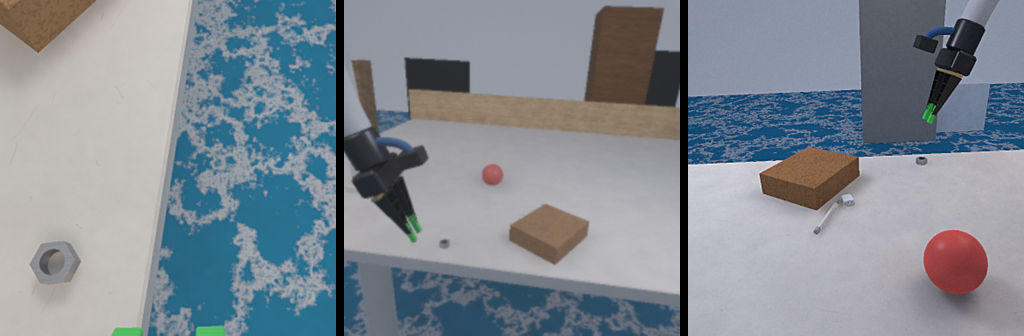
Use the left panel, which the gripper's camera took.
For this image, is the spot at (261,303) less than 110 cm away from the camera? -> yes
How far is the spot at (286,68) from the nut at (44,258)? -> 101.4 cm
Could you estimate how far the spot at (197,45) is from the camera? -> 112.1 cm
